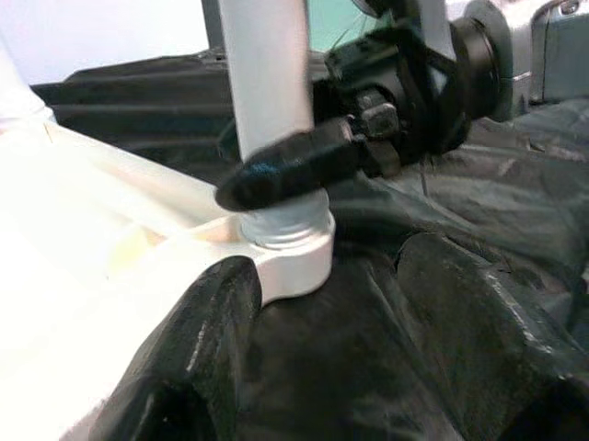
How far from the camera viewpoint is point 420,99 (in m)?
0.155

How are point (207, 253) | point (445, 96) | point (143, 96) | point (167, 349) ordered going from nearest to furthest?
1. point (167, 349)
2. point (445, 96)
3. point (207, 253)
4. point (143, 96)

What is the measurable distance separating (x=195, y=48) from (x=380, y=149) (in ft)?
2.006

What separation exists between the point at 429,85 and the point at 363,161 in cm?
4.0

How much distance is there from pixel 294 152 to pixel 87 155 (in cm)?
22.5

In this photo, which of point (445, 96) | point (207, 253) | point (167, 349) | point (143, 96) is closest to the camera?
point (167, 349)

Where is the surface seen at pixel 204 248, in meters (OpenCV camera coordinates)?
(-0.053, 0.015, 0.209)

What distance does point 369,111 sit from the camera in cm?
15.2

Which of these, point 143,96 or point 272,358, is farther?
point 143,96

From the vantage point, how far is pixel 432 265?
8.7cm

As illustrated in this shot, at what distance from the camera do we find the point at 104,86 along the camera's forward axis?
45.0cm

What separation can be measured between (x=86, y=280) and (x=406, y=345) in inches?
7.14

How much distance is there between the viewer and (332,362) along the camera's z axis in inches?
6.81

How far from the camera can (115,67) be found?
554 millimetres

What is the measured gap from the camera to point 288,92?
16.5 cm

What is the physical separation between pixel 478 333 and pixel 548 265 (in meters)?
0.183

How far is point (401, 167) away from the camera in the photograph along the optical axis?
0.172 metres

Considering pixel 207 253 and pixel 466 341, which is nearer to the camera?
pixel 466 341

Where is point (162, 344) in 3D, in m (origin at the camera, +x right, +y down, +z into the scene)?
(-0.023, 0.020, 0.062)

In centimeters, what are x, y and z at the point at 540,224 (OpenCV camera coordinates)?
(15.6, 0.2, 24.3)

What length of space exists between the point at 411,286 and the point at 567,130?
35.9 centimetres

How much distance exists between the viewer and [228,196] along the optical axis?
7.05 inches

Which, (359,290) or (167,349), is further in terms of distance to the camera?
(359,290)
